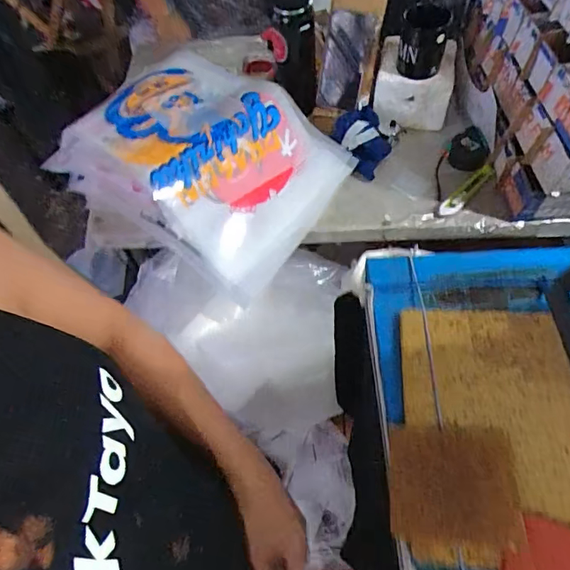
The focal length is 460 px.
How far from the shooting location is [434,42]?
0.837 meters

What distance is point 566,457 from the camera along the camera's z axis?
45.0cm

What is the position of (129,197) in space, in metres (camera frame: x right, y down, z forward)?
(-0.285, -0.160, 0.849)

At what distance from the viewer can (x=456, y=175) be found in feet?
3.073

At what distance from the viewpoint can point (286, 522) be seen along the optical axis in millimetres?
488

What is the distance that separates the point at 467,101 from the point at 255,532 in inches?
32.98

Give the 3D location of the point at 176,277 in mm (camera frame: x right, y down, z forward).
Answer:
(-244, -17, 1047)

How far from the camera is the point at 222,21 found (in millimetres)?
1496

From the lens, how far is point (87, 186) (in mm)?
896

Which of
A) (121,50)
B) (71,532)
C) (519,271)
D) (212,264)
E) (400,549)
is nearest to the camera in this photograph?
(71,532)

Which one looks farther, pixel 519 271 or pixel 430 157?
pixel 430 157

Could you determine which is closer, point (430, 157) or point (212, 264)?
point (212, 264)

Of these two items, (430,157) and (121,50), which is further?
(121,50)

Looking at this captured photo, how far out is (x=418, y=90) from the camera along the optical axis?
0.932 m

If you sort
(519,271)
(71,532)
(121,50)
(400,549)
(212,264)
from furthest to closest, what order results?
(121,50), (212,264), (519,271), (400,549), (71,532)

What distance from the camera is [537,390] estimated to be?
0.485m

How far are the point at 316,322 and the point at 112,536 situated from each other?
2.563ft

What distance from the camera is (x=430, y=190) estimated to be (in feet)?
2.975

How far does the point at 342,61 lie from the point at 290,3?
0.367 meters

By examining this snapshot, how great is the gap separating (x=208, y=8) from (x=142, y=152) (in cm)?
105.1

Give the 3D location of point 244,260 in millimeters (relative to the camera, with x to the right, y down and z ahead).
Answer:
(-73, -44, 832)

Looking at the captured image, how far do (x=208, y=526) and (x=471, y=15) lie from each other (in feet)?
3.397

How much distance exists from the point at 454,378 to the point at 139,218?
62.4 centimetres
